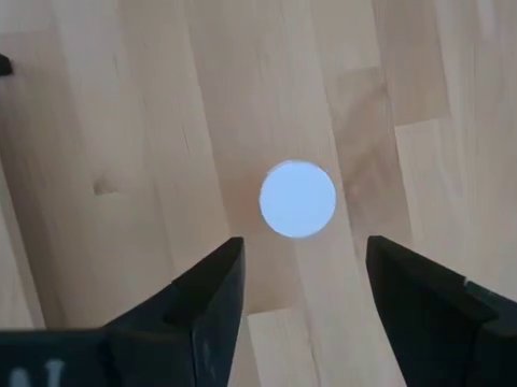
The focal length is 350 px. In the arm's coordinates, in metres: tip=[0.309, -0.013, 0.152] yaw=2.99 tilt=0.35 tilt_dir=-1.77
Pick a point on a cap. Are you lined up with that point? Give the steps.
Cap: pixel (297, 199)
Where the gripper would land: (291, 222)
Error right in the image: about 0.003 m
Error up in the image: about 0.014 m
Image right, in the arm's axes = (cos(yaw), sin(yaw)) = (cos(2.99), sin(2.99)) = (-0.989, 0.151)
Image up, in the arm's axes = (-sin(yaw), cos(yaw)) = (-0.151, -0.989)
Move = error right * image right + error up * image up = 0.003 * (-0.989, 0.151) + 0.014 * (-0.151, -0.989) = (-0.005, -0.013) m
New position = tip + move = (0.309, -0.013) + (-0.005, -0.013) = (0.304, -0.026) m
Distance to move = sqrt((-0.005)^2 + (-0.013)^2) = 0.014 m
Lined up (within 0.02 m)? 0.014 < 0.02, so yes
